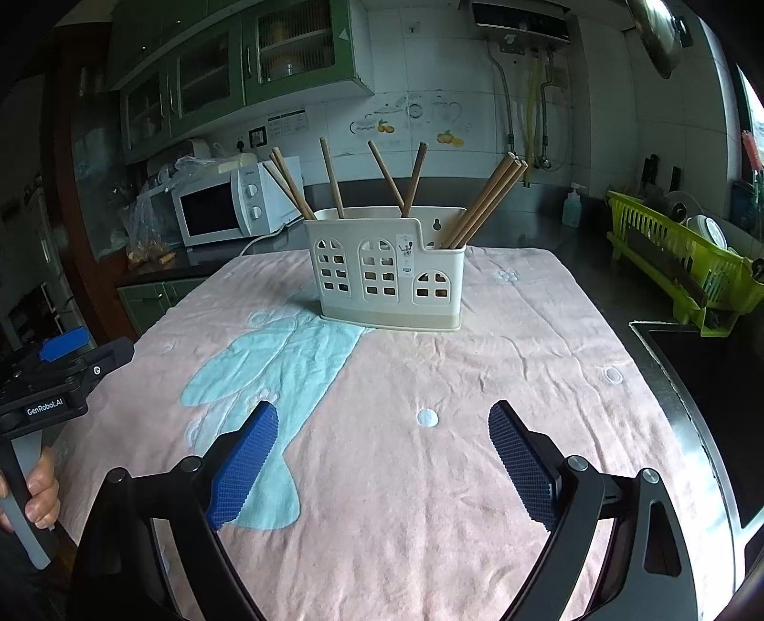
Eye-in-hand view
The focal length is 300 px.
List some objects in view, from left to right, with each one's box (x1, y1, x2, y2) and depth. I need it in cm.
- pink blanket: [55, 248, 732, 621]; 18.7 cm
- green kitchen cabinet: [118, 278, 206, 336]; 90.5 cm
- clear plastic bag: [123, 182, 169, 265]; 90.3 cm
- white microwave: [172, 156, 302, 246]; 80.2 cm
- wooden chopstick: [271, 147, 316, 220]; 32.7 cm
- white plastic utensil holder: [305, 206, 465, 331]; 33.9 cm
- wooden chopstick: [440, 153, 516, 248]; 28.0 cm
- wooden chopstick: [451, 162, 528, 248]; 21.4 cm
- soap dispenser bottle: [562, 183, 584, 228]; 82.7 cm

